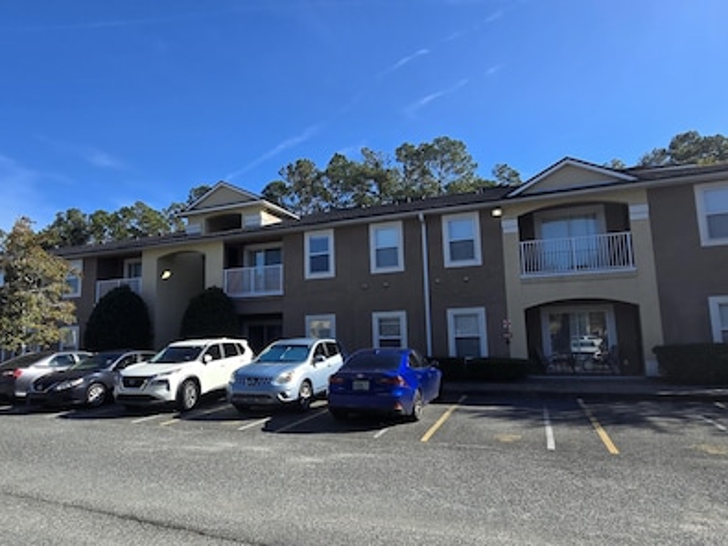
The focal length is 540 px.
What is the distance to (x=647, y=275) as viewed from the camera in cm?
1605

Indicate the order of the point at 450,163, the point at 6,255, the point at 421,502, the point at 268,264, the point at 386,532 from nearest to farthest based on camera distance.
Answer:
the point at 386,532 < the point at 421,502 < the point at 6,255 < the point at 268,264 < the point at 450,163

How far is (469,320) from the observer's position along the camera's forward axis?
1768cm

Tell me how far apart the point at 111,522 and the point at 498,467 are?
462cm

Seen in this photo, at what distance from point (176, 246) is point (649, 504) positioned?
64.4ft

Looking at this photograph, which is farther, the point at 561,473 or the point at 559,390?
the point at 559,390

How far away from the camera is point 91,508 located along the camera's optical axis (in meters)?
5.31

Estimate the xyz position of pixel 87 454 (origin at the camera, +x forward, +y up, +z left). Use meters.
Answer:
(7.84, -2.73, 4.17)

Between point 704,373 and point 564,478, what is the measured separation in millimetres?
10152

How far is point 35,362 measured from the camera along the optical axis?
49.8 feet

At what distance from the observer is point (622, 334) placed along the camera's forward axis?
17.3 m

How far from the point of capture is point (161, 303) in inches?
866

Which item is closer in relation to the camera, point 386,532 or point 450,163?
point 386,532

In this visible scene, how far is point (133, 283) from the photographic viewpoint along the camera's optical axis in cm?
2269

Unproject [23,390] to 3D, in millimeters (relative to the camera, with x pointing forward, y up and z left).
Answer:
(14052, -3178, 9274)

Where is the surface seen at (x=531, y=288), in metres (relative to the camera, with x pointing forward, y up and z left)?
(17.08, -0.49, -5.22)

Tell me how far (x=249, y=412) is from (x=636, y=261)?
470 inches

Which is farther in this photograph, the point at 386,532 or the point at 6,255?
the point at 6,255

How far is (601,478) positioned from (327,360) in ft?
25.2

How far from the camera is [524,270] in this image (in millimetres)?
17415

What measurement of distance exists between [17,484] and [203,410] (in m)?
6.35

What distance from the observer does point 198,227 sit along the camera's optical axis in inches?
959

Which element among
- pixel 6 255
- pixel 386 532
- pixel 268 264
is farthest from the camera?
pixel 268 264
